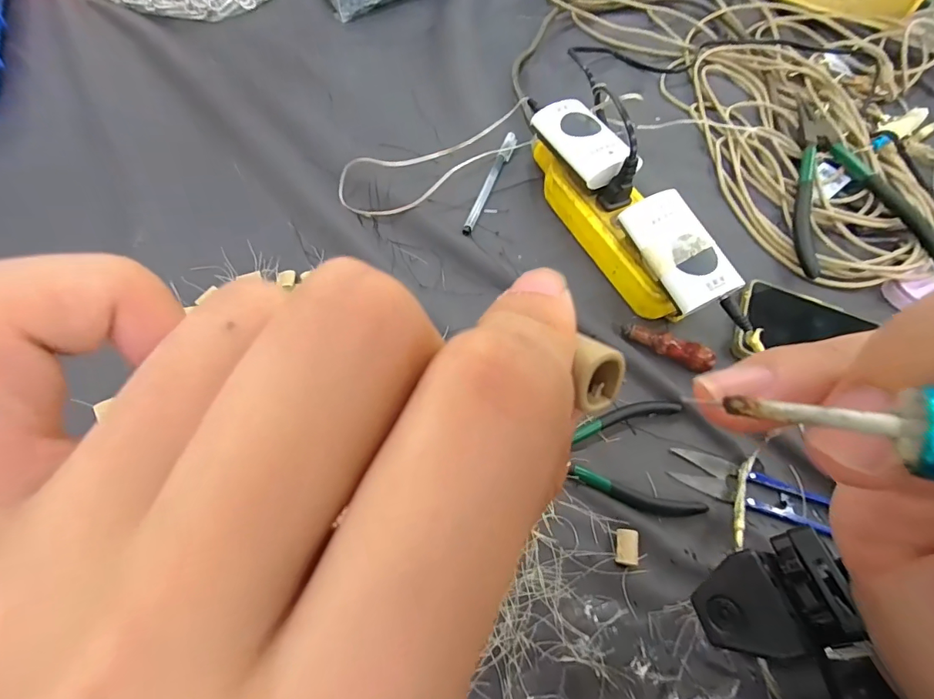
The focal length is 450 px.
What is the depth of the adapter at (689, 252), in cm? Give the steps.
Edge pixels: (642, 198), (714, 300)
Real size parallel to the image plane ≈ 9.1 cm
Size in the image = √((714 − 642)² + (300 − 198)²) = 125 px
Depth = focal length × real size ÷ size in the image = 450 × 9.1 ÷ 125 = 32.8 cm
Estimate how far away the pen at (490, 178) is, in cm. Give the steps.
Edge pixels: (514, 134), (466, 235)
Real size parallel to the image plane ≈ 10.7 cm
Size in the image = √((514 − 466)² + (235 − 134)²) = 112 px
Depth = focal length × real size ÷ size in the image = 450 × 10.7 ÷ 112 = 43.0 cm
